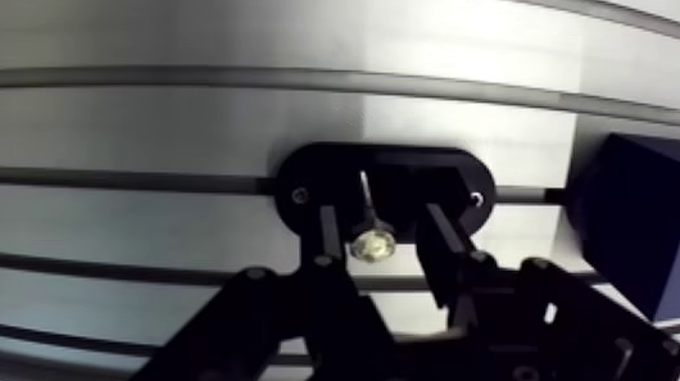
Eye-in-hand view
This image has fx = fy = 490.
What's the depth of the spot at pixel <558, 182> in this frame, in centimetres? -> Around 24 centimetres
In this picture, how far from the camera is the spot at pixel <99, 313>, in centimetres? -> Around 24 centimetres
Estimate how far from the lens the spot at pixel <107, 298> is. Give it in centimetres. -> Around 24 centimetres
Let me know the depth of the spot at pixel <173, 71>. Give it in centimetres. -> Around 21 centimetres
For this image, determine the depth of the spot at pixel <494, 14>. Give it in centimetres. -> Around 21 centimetres
Is the spot at pixel <99, 294> more distant from the camera than 40 centimetres? (Y/N) -> N
